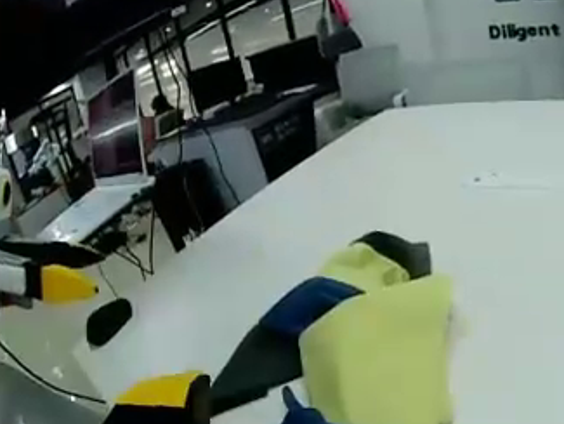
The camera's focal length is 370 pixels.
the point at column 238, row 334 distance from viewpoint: 42 centimetres
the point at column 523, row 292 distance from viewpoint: 30 centimetres
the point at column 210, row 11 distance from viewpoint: 414 centimetres
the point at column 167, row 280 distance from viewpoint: 62 centimetres
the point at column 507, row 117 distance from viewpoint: 80 centimetres
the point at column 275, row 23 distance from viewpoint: 363 centimetres
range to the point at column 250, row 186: 246 centimetres
